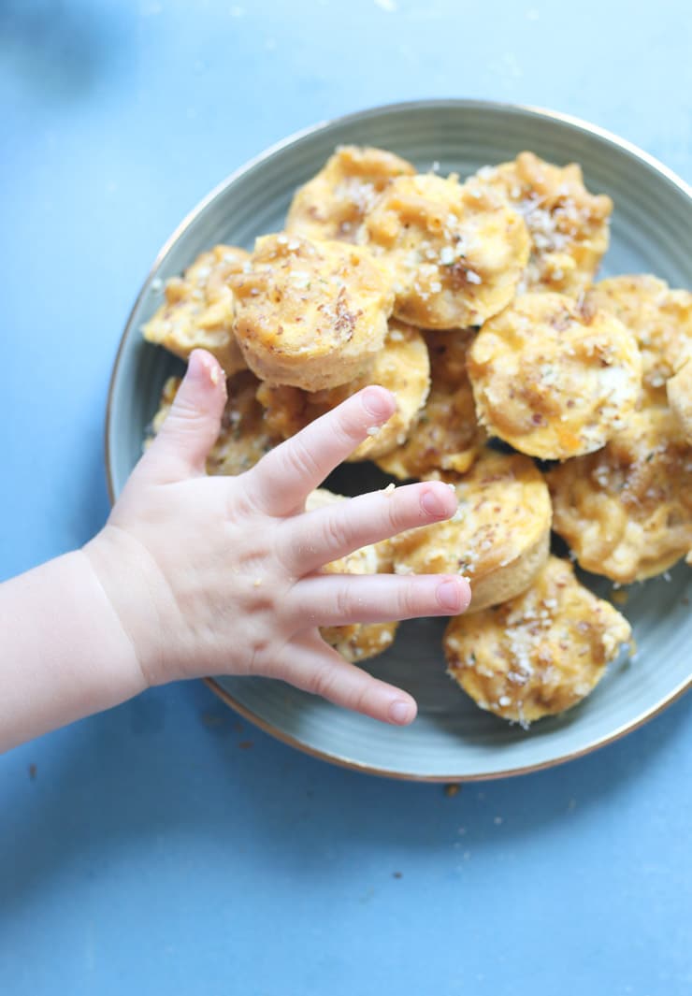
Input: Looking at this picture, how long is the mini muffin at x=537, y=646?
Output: 46 millimetres
